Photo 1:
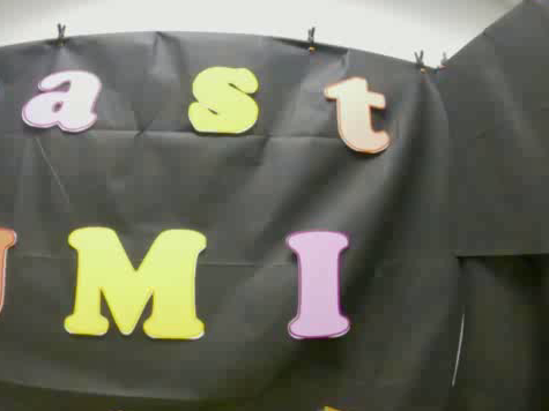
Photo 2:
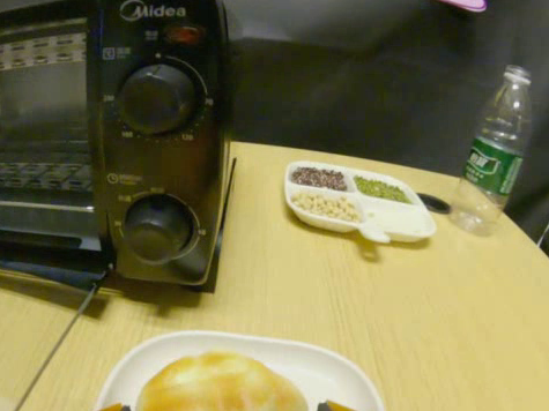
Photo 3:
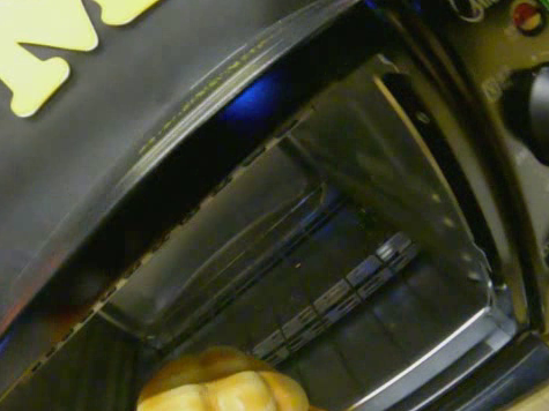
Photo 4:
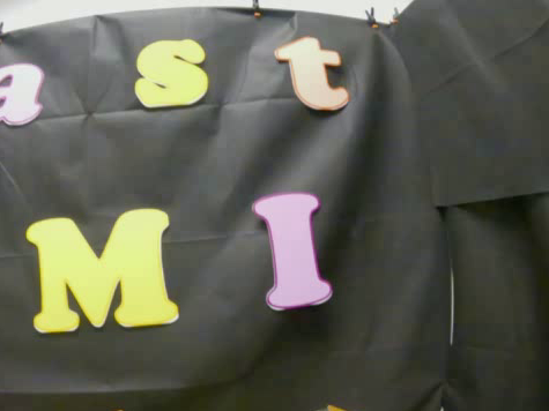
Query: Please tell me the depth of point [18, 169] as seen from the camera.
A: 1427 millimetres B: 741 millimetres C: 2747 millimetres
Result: B
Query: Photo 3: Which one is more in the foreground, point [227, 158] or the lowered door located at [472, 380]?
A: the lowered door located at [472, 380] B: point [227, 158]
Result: B
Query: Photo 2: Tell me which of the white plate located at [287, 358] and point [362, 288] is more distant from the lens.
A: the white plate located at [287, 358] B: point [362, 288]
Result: B
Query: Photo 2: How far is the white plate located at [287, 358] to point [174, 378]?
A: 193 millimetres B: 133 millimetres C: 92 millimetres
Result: C
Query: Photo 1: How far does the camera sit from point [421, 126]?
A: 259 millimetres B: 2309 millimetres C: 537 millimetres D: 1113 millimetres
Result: D
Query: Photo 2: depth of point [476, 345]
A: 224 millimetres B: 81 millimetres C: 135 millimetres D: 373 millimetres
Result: A
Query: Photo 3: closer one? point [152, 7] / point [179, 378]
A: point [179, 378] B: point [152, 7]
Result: A
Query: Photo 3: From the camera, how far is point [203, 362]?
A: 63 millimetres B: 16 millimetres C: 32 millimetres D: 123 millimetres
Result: D
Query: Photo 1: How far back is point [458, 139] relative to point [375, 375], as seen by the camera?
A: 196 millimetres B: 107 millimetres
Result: A
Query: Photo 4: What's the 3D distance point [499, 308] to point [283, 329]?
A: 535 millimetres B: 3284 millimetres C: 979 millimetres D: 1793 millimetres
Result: A
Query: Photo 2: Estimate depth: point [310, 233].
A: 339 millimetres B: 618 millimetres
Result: A
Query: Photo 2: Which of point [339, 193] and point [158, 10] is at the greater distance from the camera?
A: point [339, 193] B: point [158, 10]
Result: A
